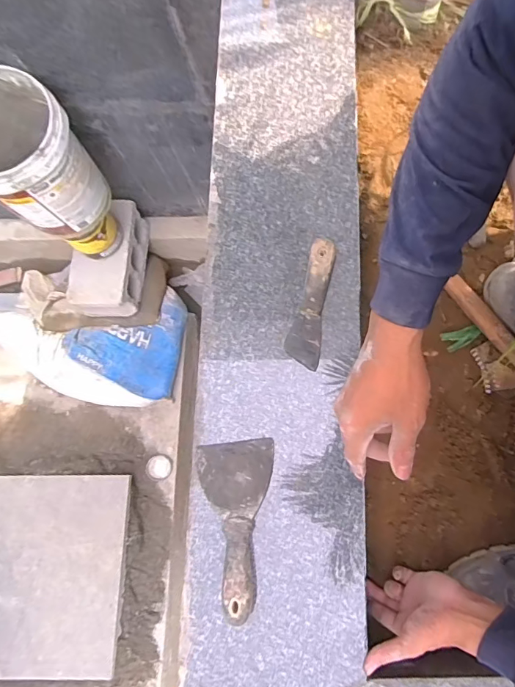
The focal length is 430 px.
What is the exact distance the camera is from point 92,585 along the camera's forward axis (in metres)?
1.455

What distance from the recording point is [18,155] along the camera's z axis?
1.442 m

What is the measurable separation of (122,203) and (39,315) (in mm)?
583

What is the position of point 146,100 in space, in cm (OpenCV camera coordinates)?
(-27.9, -65.0, 127.4)

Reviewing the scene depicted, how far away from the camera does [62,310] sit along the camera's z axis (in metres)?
1.851

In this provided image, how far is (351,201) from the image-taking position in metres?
0.604

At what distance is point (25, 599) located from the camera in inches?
58.00

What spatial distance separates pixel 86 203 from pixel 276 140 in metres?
0.867

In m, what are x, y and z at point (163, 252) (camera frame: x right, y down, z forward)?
(-0.366, -0.375, 1.927)

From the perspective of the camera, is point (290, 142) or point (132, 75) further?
point (132, 75)

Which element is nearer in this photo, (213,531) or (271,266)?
(213,531)

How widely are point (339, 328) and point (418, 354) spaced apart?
0.763ft

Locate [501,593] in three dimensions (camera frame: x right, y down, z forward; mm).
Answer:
(295, 302, 455)

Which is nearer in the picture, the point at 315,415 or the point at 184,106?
the point at 315,415

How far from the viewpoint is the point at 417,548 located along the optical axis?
1.765 ft

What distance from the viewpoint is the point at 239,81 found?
69.6 cm

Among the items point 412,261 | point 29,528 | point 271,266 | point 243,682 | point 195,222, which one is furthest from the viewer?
point 195,222

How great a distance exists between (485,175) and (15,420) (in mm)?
1850

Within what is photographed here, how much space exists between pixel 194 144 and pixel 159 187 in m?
0.291

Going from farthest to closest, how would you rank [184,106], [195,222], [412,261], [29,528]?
1. [195,222]
2. [29,528]
3. [184,106]
4. [412,261]

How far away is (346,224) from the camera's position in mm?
596

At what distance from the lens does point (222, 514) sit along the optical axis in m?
0.512

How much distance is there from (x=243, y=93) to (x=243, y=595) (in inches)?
27.29
